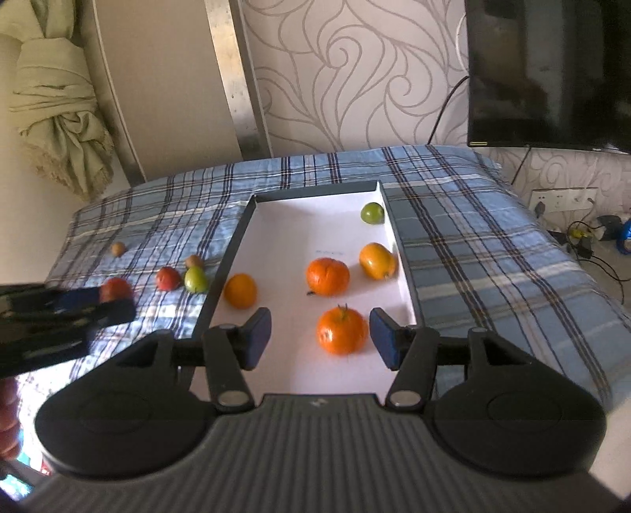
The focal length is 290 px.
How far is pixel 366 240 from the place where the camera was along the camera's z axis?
0.333m

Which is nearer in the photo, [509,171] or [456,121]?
[456,121]

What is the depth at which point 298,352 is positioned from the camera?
0.753 ft

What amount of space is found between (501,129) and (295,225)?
0.517 metres

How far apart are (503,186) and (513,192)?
0.86 inches

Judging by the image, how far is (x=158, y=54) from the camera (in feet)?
1.523

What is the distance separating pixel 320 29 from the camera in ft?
1.615

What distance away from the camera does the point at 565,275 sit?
23.4 cm

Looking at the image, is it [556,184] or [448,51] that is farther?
[556,184]

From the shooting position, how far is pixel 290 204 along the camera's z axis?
388 millimetres

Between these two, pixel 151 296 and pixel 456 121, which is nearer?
pixel 151 296

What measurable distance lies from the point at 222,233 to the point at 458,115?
58.2cm

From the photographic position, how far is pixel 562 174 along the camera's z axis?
0.656m

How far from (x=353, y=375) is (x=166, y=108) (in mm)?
646

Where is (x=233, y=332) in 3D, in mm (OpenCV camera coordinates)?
(-28, 29, 90)

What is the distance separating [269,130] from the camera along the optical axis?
2.098ft

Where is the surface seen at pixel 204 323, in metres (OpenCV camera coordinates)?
(-0.097, 0.068, 0.225)

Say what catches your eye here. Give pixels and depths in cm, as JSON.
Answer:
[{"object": "white tray", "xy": [284, 367], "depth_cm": 21.9}, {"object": "green fruit", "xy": [372, 213], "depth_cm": 34.8}, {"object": "orange", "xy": [341, 330], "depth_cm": 20.5}]
